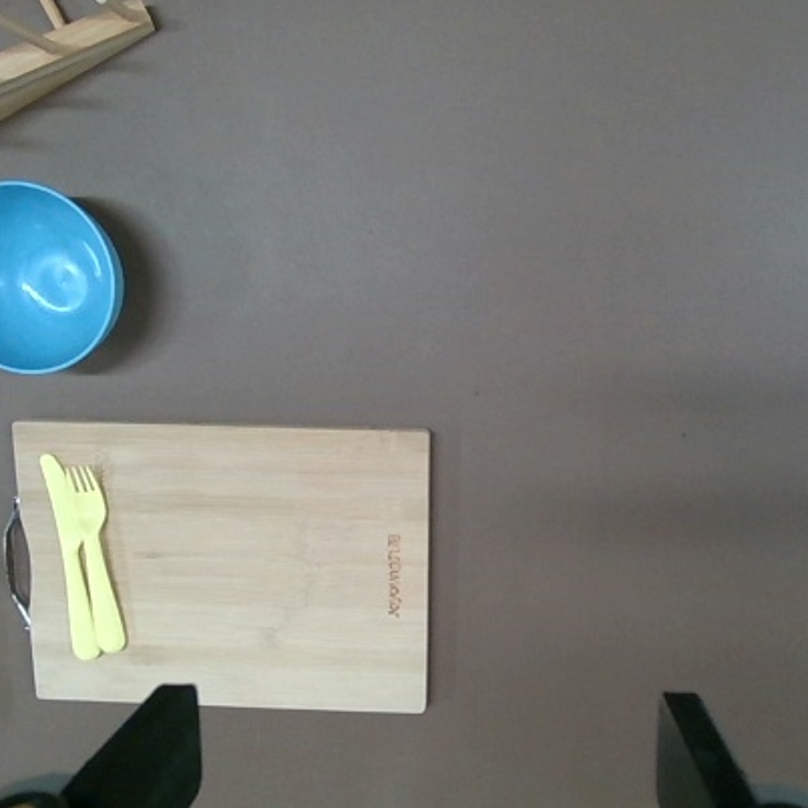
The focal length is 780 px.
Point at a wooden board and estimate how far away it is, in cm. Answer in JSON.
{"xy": [268, 547], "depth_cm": 62.5}
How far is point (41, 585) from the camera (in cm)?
63.4
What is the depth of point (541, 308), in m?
0.601
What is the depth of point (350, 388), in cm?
61.3
